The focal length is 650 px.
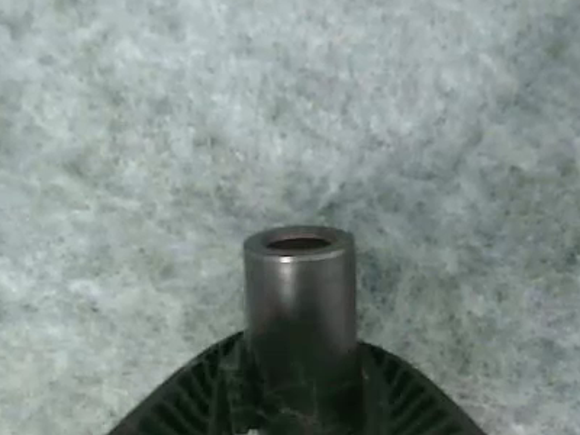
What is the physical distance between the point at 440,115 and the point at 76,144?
0.066 metres

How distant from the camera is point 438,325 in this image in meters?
0.126

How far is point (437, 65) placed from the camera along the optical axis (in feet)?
0.392

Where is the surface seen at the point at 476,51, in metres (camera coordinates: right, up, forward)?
(0.034, 0.030, 0.119)

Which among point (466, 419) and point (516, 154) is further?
point (516, 154)

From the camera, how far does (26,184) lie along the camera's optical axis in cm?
12.4

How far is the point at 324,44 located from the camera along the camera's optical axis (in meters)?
0.119

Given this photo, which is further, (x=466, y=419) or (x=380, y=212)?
(x=380, y=212)

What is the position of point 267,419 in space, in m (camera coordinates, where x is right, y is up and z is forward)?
(-0.004, -0.034, 0.110)

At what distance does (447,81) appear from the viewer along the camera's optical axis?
0.120 meters

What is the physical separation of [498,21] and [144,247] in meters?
0.077

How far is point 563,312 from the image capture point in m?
0.125

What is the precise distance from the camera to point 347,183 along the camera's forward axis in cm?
12.2

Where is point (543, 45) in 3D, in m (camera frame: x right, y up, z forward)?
(0.046, 0.032, 0.118)

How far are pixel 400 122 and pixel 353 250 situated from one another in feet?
0.094

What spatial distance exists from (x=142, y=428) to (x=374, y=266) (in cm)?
5.1

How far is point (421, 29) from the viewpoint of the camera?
11.9 centimetres

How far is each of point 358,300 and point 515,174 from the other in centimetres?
3.8

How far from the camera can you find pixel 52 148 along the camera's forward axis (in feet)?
0.403

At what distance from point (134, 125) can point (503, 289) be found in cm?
7.6
